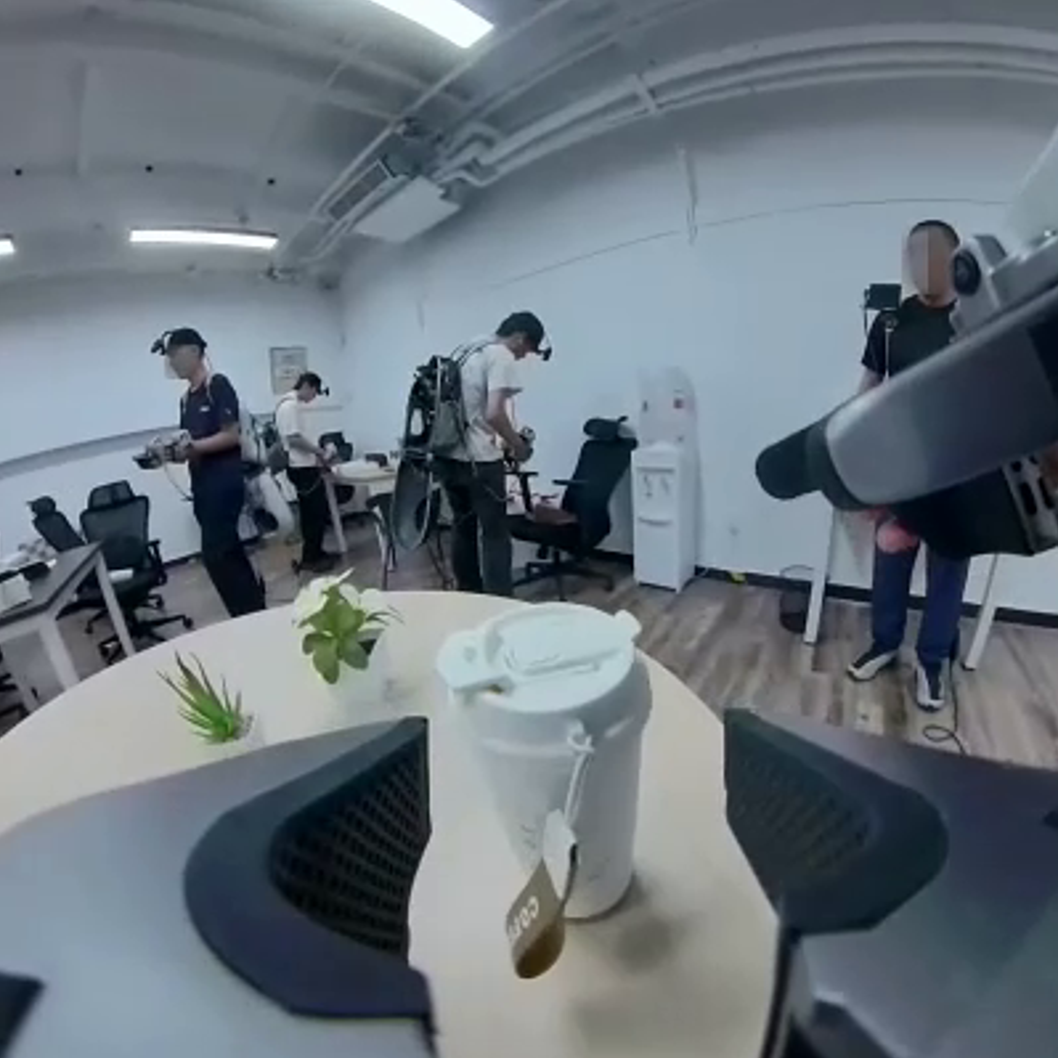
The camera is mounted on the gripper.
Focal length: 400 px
Would the lid seen at 539,661 make it through a 40 mm-wide passage? True or false? -> False.
How far away from the viewer does the lid seen at 539,661 sit? -> 148 mm.
